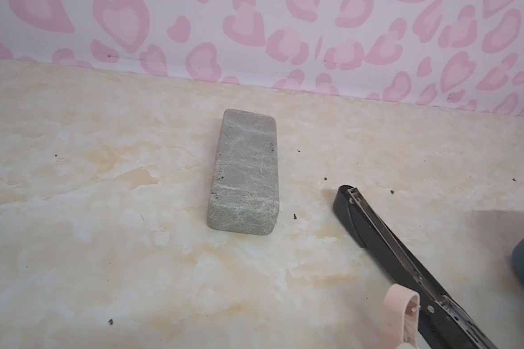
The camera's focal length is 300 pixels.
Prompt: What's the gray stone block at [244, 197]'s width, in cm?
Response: approx. 6.4 cm

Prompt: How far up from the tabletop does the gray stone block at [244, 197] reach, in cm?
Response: approx. 3.6 cm

